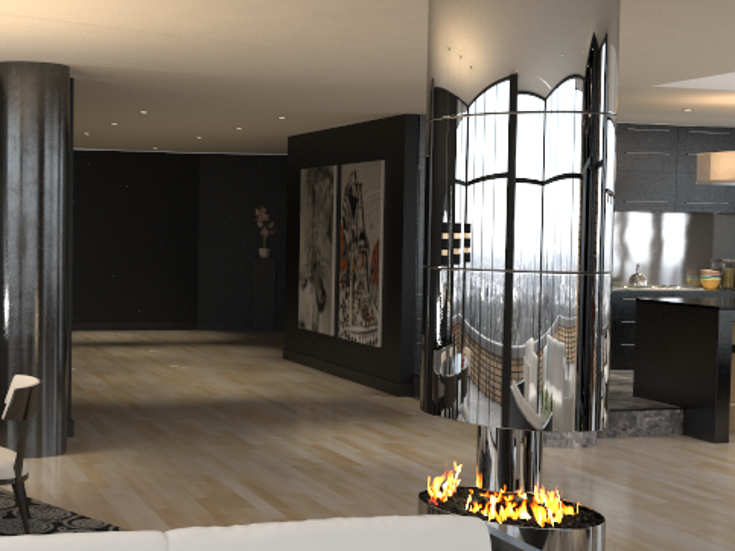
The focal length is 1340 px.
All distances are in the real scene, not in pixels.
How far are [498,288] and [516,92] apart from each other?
734 millimetres

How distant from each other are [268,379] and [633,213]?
431cm

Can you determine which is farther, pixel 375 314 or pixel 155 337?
pixel 155 337

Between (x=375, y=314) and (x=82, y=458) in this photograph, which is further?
(x=375, y=314)

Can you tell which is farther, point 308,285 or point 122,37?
point 308,285

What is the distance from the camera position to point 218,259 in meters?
20.7

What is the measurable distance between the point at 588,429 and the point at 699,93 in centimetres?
637

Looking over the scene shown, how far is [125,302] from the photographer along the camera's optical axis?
2030cm

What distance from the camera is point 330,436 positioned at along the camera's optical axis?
10523 mm

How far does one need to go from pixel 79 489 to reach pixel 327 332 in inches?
273

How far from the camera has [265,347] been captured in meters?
18.0

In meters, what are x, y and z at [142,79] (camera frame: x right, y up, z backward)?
(-1.72, 1.49, -10.19)

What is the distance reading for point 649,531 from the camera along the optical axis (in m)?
7.45

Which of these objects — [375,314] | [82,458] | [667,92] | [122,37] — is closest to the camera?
[122,37]

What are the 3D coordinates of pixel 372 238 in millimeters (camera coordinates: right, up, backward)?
(40, 377, -13683)

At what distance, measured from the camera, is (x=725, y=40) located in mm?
7819

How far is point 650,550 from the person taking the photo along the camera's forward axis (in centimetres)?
703

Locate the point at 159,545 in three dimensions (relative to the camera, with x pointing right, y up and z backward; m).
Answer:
(-0.57, -0.73, -3.61)

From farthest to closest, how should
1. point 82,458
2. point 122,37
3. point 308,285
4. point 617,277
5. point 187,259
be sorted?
point 187,259, point 308,285, point 617,277, point 82,458, point 122,37

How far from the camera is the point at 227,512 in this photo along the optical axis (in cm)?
763

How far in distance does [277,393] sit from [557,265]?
832cm

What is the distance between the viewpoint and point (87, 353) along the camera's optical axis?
1659cm

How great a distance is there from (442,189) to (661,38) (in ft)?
9.77
